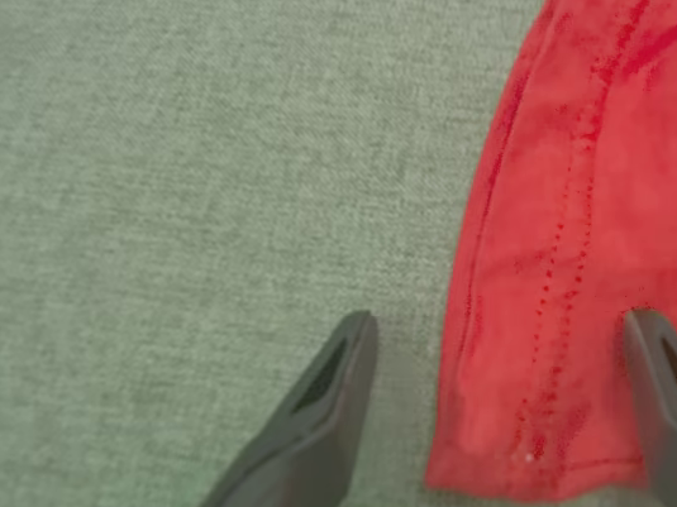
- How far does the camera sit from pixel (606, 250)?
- about 106mm
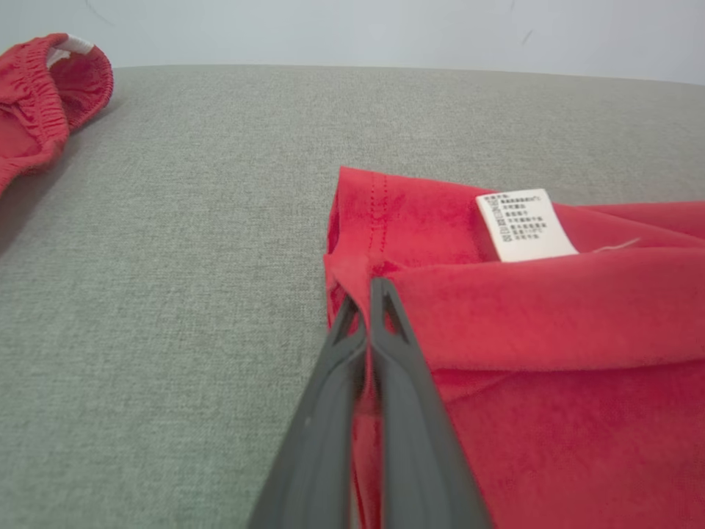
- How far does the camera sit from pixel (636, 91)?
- about 313mm
